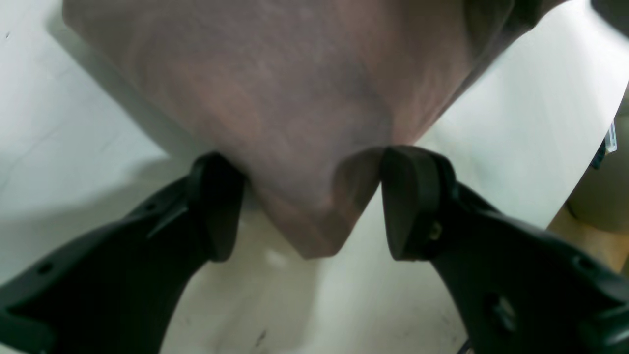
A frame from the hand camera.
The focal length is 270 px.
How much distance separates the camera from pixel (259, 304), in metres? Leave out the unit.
0.114
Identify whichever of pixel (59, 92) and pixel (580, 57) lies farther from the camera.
pixel (580, 57)
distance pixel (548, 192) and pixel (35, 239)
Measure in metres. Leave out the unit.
0.275
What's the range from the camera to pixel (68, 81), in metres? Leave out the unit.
0.092
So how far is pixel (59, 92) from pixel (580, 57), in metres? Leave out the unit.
0.302
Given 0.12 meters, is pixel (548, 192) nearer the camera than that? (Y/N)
N
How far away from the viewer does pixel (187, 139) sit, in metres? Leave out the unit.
0.101
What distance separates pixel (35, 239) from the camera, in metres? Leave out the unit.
0.090
